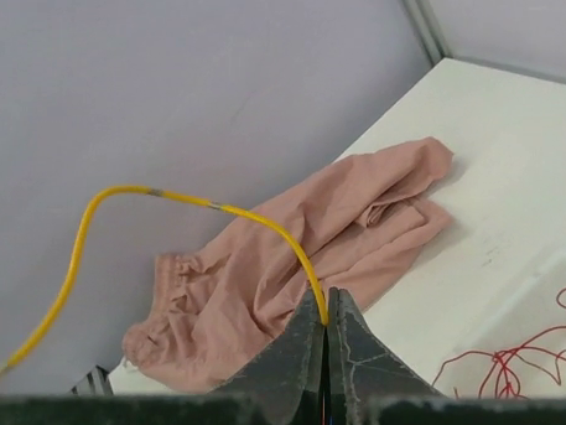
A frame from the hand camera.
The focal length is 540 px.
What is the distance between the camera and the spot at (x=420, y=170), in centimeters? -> 64.0 centimetres
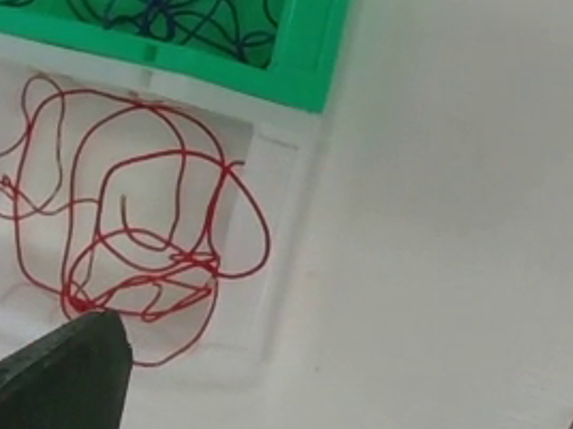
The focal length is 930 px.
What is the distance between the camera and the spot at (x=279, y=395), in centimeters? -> 43.0 centimetres
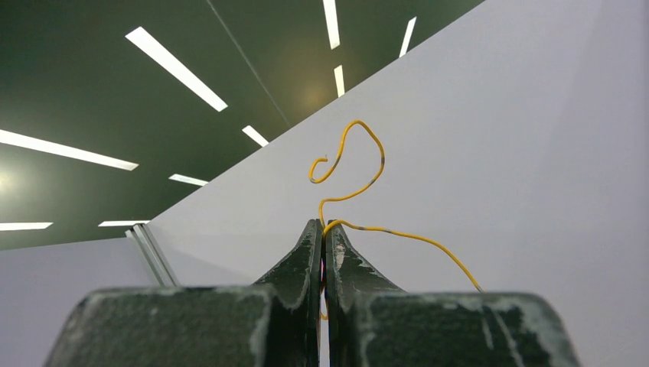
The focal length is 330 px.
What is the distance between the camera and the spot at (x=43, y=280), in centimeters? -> 47.6 centimetres
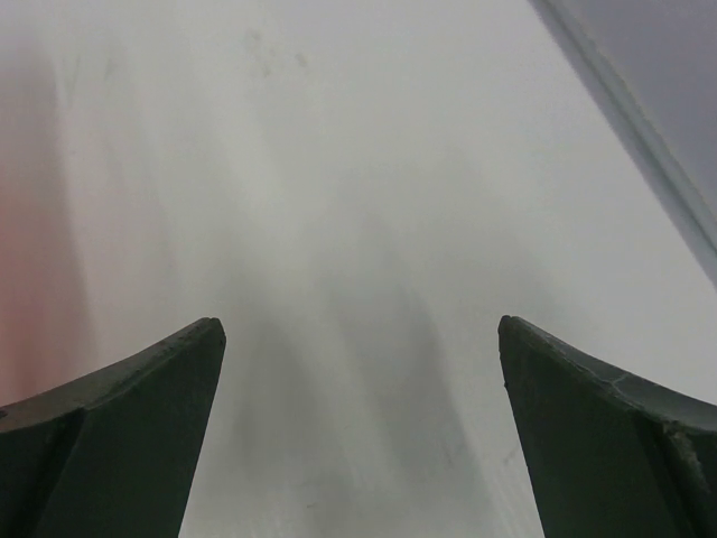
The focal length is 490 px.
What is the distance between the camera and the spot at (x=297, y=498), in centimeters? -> 17.1 centimetres
